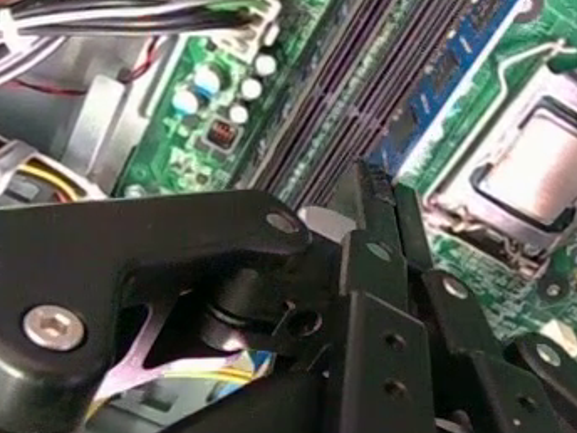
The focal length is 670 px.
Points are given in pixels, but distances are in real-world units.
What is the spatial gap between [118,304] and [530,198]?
6.66 inches

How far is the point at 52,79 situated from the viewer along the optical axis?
0.23 metres

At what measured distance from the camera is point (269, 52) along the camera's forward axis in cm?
19.8

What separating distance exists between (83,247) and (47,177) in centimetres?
13.2

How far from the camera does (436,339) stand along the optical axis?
0.11 meters

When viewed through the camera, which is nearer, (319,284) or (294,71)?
(319,284)

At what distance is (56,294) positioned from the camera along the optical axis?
80mm

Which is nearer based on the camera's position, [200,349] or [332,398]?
[332,398]

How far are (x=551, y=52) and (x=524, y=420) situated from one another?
0.14 metres

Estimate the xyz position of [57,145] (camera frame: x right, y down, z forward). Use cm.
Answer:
(-8.3, -2.6, 24.6)

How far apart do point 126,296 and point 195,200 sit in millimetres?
24

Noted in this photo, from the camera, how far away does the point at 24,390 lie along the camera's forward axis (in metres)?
0.07

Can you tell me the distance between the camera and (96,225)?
0.10 meters

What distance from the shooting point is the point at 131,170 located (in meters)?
0.23

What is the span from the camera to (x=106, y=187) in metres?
0.24

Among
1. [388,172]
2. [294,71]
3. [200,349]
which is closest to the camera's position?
[200,349]

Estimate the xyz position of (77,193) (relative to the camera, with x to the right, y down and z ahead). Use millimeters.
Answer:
(-68, -7, 221)

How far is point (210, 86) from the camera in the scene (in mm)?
206

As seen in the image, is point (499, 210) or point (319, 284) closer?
point (319, 284)

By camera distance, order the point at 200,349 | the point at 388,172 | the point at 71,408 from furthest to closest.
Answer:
the point at 388,172 → the point at 200,349 → the point at 71,408

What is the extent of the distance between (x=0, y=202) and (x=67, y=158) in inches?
1.09

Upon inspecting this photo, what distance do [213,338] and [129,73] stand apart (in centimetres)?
13.9

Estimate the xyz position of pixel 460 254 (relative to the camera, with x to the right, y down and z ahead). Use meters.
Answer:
(0.062, 0.014, 0.239)
